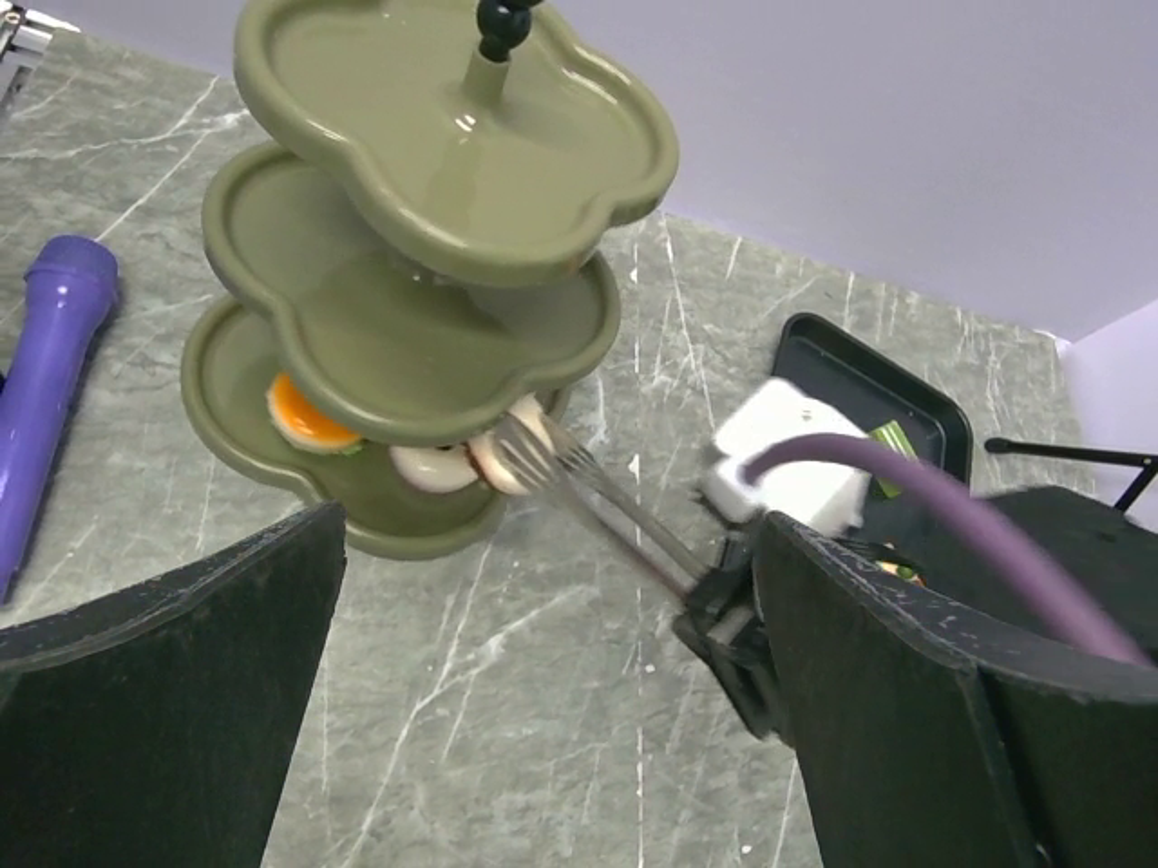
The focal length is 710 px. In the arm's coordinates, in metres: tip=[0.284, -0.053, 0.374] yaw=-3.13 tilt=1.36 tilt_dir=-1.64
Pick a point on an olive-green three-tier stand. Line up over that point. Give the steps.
Olive-green three-tier stand: at (408, 125)
Where the gripper would land: (351, 697)
Gap right in the picture ~ -0.039 m (measured in the arm's xy plane; from this camera angle, the point appears right of the landing spot)
Gap up in the picture ~ 0.208 m
Picture right, in the arm's axes = (cos(yaw), sin(yaw)) = (cos(-3.13), sin(-3.13)) = (-1.000, -0.012)
Picture up, in the arm's axes = (-sin(yaw), cos(yaw)) = (0.012, -1.000)
Move = gap right * picture right + gap up * picture up = -0.039 * (-1.000, -0.012) + 0.208 * (0.012, -1.000) = (0.041, -0.208) m
Goal = tip + move = (0.284, -0.053) + (0.041, -0.208) = (0.325, -0.261) m
Distance to move = sqrt(0.041**2 + (-0.208)**2) = 0.212 m
Lined up to begin with (within 0.02 m)? 0.212 >= 0.02, so no
